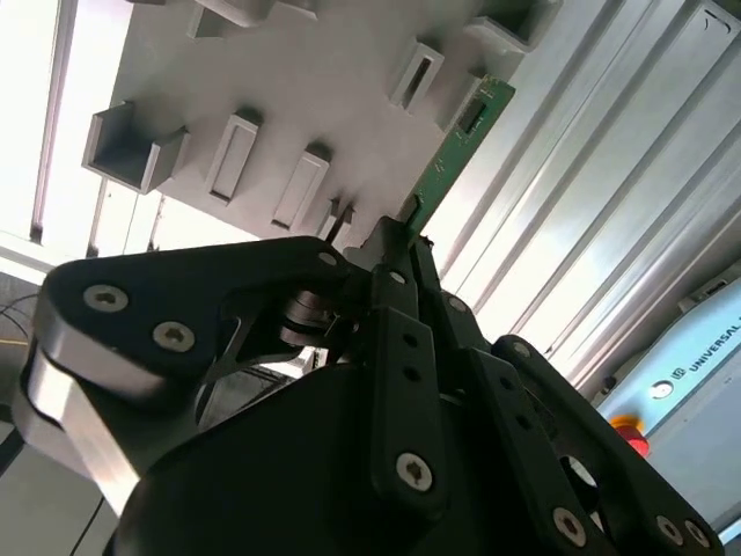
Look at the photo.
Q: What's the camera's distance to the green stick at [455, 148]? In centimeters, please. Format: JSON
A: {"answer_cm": 16.0}
